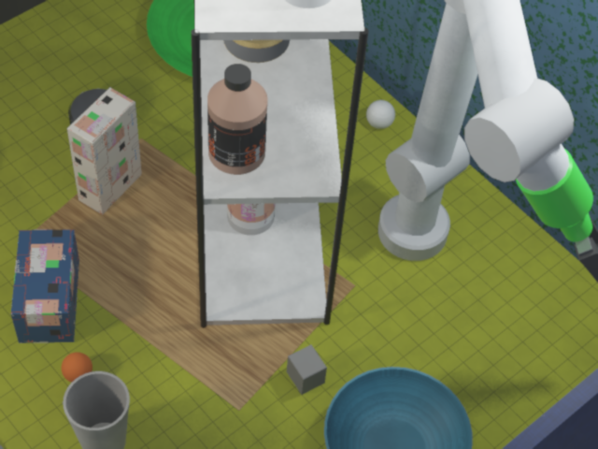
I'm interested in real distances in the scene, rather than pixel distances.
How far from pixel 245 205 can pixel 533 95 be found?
548mm

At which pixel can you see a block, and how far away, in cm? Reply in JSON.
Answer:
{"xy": [306, 369], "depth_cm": 159.9}

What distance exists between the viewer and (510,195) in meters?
1.882

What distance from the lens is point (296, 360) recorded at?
160.6cm

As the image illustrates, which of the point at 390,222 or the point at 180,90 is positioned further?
the point at 180,90

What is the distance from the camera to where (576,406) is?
4.411 feet

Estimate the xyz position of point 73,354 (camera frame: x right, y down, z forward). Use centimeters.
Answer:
(-28.9, 16.7, 160.2)

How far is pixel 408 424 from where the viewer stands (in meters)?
1.606

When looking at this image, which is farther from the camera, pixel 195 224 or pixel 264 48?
pixel 195 224

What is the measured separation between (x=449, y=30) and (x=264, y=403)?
539mm

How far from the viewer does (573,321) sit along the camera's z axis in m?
1.711

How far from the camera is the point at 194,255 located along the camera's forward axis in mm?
1742

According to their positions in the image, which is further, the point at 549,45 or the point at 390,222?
the point at 390,222

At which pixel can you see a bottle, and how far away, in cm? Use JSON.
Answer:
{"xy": [236, 122], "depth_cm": 138.9}

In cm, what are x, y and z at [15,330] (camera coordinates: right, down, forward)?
(-36.7, 13.7, 162.2)

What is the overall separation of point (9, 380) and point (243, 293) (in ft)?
1.072

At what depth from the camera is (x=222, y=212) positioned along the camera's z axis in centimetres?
177.2

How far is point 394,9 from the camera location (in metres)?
1.864

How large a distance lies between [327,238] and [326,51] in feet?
0.988
